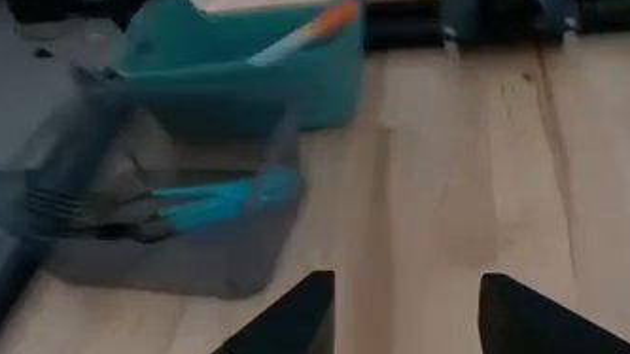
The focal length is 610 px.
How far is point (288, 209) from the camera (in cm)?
43.0
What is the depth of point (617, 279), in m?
0.377
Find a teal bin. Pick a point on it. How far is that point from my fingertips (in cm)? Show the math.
Where the fingertips would meet: at (418, 307), depth ≈ 11.0 cm
Teal bin: at (188, 46), depth ≈ 60.3 cm
Forward = object depth - fingertip depth = 60.3 - 11.0 = 49.3 cm
Right of the fingertips ≈ -18.1 cm
Down from the fingertips ≈ -17.1 cm
Distance = sqrt(forward^2 + right^2 + down^2) = sqrt(49.3^2 + (-18.1)^2 + (-17.1)^2) = 55.2 cm
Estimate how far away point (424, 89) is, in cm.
54.6
